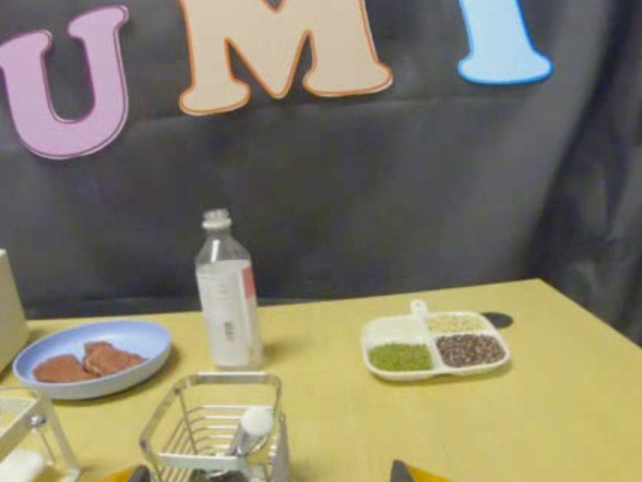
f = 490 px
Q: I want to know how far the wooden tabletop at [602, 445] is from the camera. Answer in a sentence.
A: The distance from the camera to the wooden tabletop at [602, 445] is 327mm.
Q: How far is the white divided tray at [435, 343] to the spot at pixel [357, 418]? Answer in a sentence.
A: Between the white divided tray at [435, 343] and the spot at pixel [357, 418], the distance is 161mm.
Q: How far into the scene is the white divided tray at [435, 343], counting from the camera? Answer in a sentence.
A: From the lens, the white divided tray at [435, 343] is about 544mm away.
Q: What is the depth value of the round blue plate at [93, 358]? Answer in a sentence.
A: The round blue plate at [93, 358] has a depth from the camera of 558mm.
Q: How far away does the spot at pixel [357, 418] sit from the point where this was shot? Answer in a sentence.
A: The camera is separated from the spot at pixel [357, 418] by 429mm.
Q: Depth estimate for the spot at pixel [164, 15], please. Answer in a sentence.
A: The range from the camera to the spot at pixel [164, 15] is 781mm.
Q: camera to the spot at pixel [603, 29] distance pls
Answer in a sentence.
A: The picture puts the spot at pixel [603, 29] at a depth of 746mm.
